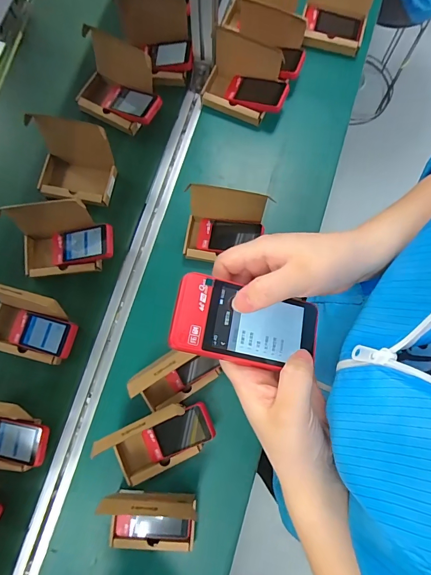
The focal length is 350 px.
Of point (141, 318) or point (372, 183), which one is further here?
point (372, 183)

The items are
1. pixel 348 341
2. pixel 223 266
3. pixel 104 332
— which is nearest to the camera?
pixel 348 341

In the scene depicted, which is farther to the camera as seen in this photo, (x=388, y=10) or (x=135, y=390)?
(x=388, y=10)

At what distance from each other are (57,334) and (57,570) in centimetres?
39.1

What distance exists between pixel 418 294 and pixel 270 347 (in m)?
0.113

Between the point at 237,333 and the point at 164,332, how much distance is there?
0.456 metres

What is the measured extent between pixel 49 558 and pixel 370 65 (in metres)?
2.162

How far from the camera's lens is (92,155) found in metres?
0.743

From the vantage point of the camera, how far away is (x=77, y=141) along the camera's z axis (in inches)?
28.11

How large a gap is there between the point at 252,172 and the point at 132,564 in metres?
0.763

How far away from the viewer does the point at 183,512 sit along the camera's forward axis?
48.6 centimetres

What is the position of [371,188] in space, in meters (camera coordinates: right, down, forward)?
(1.058, -0.669, 2.416)

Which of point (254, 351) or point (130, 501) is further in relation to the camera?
point (130, 501)

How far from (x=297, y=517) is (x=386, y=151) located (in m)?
2.474

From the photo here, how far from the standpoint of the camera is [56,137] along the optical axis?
0.712 meters

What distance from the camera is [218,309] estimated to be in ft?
0.920

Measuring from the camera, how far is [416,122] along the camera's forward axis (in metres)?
2.138

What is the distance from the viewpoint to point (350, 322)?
39.3cm

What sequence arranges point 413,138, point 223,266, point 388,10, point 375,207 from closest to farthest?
point 223,266 < point 388,10 < point 413,138 < point 375,207

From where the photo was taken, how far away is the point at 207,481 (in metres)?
0.627

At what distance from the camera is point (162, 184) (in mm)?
763

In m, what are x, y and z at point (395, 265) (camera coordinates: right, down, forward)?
(0.137, -0.016, 0.268)

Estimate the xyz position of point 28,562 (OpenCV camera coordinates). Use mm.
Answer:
(-322, 474, 596)
